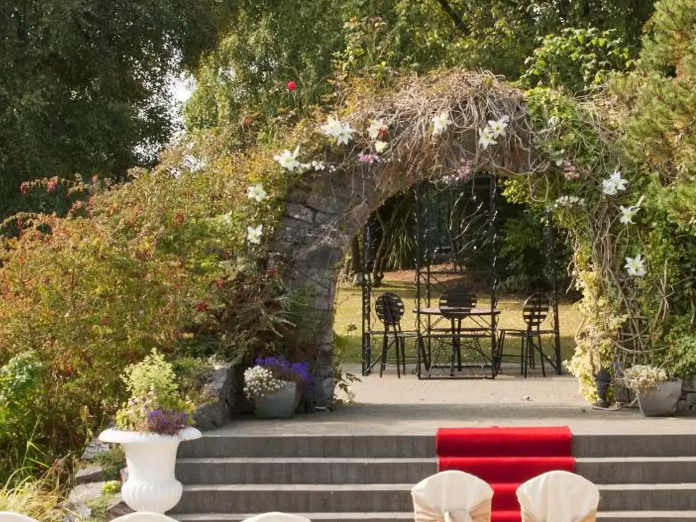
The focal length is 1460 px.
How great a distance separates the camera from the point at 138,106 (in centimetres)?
2321

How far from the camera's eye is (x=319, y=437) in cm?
1099

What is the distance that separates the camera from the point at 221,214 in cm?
1316

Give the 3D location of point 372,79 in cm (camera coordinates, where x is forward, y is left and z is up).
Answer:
(1328, -23, 163)

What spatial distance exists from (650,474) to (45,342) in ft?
15.8

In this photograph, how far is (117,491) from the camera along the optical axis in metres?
10.1

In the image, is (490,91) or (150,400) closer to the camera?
(150,400)

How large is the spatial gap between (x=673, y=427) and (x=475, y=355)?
23.6ft

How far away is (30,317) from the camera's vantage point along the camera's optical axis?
1166 centimetres

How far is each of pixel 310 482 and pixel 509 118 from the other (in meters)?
4.13

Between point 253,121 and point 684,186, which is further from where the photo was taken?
point 253,121

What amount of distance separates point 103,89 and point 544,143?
33.8ft

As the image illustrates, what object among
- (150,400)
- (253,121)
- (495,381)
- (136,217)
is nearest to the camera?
(150,400)

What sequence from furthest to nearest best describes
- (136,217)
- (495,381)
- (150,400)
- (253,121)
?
1. (253,121)
2. (495,381)
3. (136,217)
4. (150,400)

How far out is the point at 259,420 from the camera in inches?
487

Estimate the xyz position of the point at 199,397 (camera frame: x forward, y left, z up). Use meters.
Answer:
(11.65, 1.17, -1.08)

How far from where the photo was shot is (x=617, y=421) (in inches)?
470

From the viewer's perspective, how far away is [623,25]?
2001 centimetres

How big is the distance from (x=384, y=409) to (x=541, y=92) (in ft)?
10.4

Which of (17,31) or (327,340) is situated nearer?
(327,340)

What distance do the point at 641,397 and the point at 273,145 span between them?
3.99 m

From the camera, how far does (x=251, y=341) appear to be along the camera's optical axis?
41.9 feet

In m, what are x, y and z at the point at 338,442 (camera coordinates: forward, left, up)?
(10.98, 0.08, -1.36)
